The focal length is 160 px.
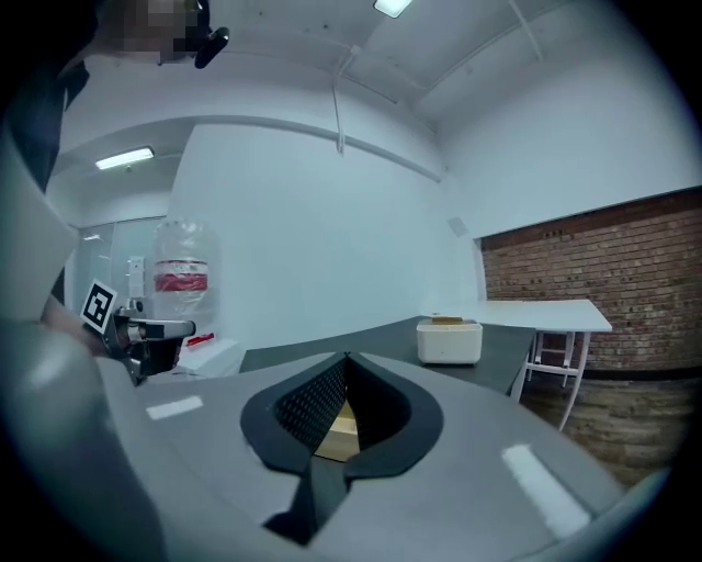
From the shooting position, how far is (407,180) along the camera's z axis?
133.8cm

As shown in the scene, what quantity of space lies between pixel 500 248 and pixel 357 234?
156.1 cm

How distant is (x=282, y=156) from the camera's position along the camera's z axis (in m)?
0.85

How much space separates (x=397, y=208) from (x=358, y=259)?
1.932ft

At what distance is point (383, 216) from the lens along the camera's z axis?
3.804 ft

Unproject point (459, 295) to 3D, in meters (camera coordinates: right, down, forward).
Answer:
(1.149, 0.187, 1.562)

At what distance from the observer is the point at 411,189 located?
1.35 metres

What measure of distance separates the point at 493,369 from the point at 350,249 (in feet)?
2.96

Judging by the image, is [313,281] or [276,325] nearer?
[276,325]

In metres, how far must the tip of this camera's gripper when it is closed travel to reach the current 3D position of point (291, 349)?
0.76

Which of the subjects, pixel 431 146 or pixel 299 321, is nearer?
pixel 299 321

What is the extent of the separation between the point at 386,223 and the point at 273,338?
3.445ft

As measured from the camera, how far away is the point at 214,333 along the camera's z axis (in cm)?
48.7

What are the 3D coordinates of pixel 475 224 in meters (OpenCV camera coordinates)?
(1.329, -0.572, 1.468)

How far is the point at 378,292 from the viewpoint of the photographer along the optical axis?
108.9 centimetres

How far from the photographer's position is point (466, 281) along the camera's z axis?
1554mm

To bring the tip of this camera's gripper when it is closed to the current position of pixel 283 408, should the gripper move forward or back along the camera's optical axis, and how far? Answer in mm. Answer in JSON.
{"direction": "back", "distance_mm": 55}

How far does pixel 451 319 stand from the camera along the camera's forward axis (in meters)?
0.55

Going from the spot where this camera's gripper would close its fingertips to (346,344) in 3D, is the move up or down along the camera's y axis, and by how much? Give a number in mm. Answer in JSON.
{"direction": "down", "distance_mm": 277}

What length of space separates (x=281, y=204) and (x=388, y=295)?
89.0 centimetres

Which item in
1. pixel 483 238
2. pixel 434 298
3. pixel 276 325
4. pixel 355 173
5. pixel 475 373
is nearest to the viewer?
pixel 475 373

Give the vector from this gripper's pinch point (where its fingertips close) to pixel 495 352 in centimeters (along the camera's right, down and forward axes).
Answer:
(54.0, 22.2, 35.6)

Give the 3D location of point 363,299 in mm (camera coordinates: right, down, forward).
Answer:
(83, 132, 1032)

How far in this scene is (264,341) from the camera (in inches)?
29.79

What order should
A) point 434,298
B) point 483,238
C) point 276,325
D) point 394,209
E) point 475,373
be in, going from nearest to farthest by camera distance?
1. point 475,373
2. point 276,325
3. point 394,209
4. point 434,298
5. point 483,238

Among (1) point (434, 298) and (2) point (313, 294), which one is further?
(1) point (434, 298)

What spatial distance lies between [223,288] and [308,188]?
73.6 centimetres
